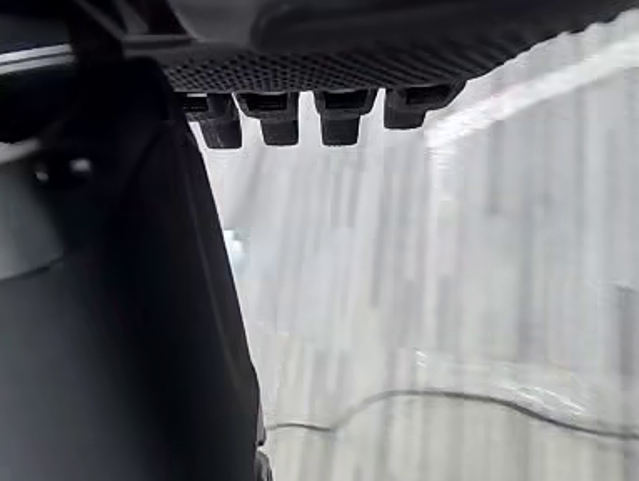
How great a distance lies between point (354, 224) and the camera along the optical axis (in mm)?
1322

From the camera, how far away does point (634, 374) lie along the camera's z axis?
2.332 feet

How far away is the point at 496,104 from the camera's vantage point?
1006mm

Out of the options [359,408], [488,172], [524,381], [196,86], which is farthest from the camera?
[359,408]

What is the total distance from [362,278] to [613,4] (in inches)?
47.28

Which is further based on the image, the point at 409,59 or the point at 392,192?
the point at 392,192

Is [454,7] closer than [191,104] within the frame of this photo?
Yes

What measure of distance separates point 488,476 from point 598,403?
0.224m

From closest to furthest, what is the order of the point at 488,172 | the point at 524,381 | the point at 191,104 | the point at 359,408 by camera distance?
the point at 191,104 < the point at 524,381 < the point at 488,172 < the point at 359,408

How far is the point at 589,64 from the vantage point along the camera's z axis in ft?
2.791

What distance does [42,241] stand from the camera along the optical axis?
0.046 m

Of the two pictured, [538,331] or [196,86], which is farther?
[538,331]

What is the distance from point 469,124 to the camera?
1054mm

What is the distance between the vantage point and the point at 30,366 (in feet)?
0.161

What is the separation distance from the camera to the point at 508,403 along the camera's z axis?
2.797ft

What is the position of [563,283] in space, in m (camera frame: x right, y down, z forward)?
(0.379, 0.065, 0.820)

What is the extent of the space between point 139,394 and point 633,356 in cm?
80.6

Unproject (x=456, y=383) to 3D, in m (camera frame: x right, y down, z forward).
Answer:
(0.244, 0.255, 0.943)

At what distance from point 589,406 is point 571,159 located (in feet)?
1.247

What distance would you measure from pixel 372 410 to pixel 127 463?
3.661 feet

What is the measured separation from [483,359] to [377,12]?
930 millimetres

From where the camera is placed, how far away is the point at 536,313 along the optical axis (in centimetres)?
84.6

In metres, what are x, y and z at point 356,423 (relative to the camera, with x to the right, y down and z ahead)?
(0.079, 0.402, 1.152)
